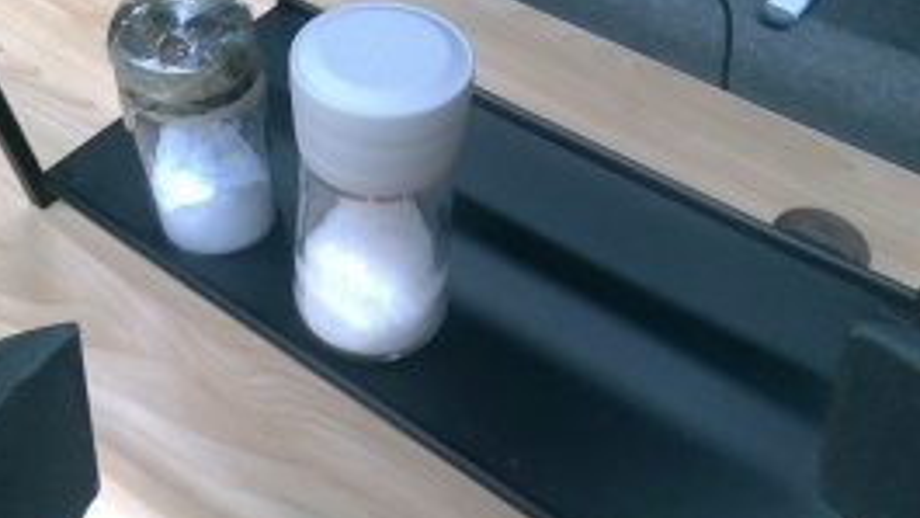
<question>Ignore everything else; how wide is the jar at column 380, row 53? Use a full sentence.</question>
<answer>The real width of the jar at column 380, row 53 is roughly 2.0 inches.</answer>
